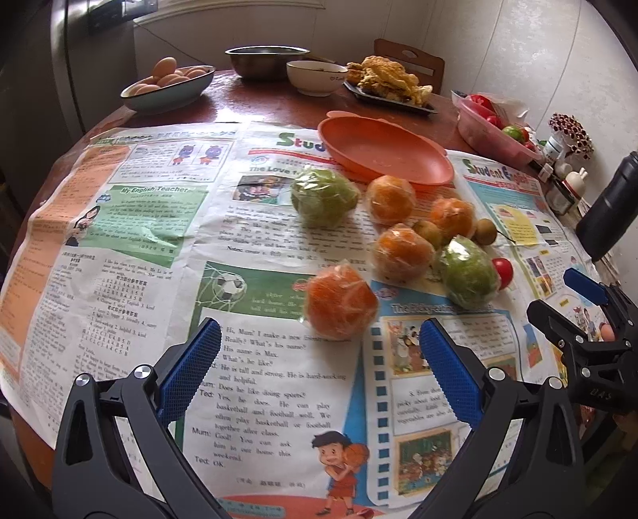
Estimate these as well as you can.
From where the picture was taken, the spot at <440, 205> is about 18.3 cm away.
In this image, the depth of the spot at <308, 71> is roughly 32.3 cm.
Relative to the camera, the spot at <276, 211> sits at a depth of 19.1 cm.
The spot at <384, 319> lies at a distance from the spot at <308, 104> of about 35.8 cm.
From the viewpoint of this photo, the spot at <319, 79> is 33.7 cm away.
